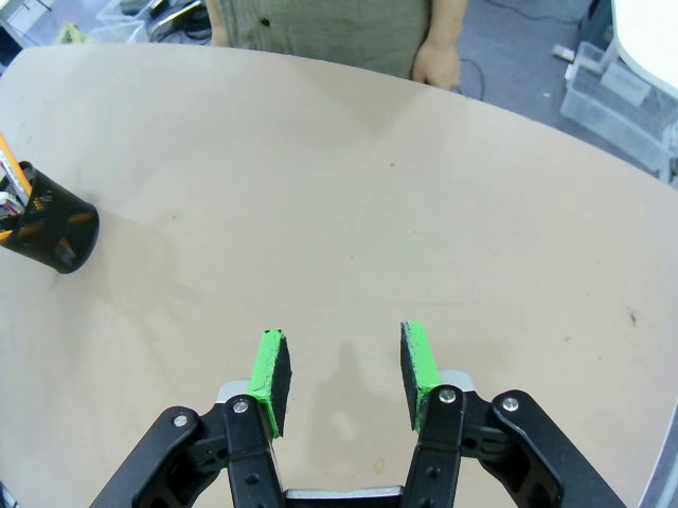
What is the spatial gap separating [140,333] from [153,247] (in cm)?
7.9

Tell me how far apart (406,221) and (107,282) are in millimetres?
275

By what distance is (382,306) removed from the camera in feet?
0.904

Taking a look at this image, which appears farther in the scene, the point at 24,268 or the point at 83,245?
the point at 24,268

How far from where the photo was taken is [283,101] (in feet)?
1.131

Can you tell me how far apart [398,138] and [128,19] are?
2238 mm

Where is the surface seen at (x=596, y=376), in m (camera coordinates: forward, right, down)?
(0.236, 0.194, 0.087)

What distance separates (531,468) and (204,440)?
85mm

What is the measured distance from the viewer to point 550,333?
25.1cm

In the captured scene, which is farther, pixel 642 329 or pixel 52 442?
pixel 52 442

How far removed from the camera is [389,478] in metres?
0.239

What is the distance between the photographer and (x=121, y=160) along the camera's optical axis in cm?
35.8

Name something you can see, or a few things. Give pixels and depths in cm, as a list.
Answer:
- pen holder [49, 227]: 27.3 cm

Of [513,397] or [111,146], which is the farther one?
[111,146]

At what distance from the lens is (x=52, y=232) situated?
0.278 meters

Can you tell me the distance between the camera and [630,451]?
0.212 metres

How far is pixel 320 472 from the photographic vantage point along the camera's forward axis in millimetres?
246

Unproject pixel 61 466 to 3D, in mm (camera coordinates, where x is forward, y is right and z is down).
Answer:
(268, -275, 202)
